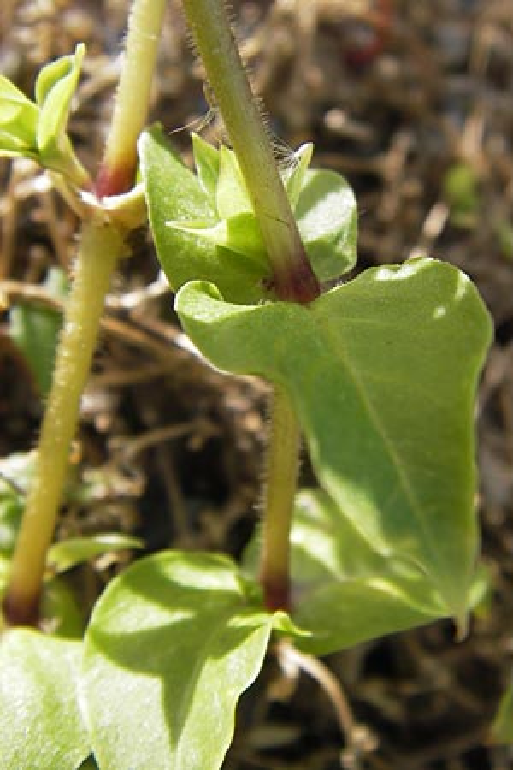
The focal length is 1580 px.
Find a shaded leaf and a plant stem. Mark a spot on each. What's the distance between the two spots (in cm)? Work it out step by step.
Shaded leaf: at (347, 582), depth ≈ 10.9 cm
Plant stem: at (279, 502), depth ≈ 9.8 cm
Offset in the image plane ≈ 0.8 cm
Depth offset = 10.9 - 9.8 = 1.1 cm
Total distance = √(offset in the image plane² + depth offset²) = √(0.8² + 1.1²) = 1.4 cm
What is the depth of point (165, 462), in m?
0.126
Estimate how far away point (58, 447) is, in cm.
10.1
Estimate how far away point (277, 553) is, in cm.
10.1
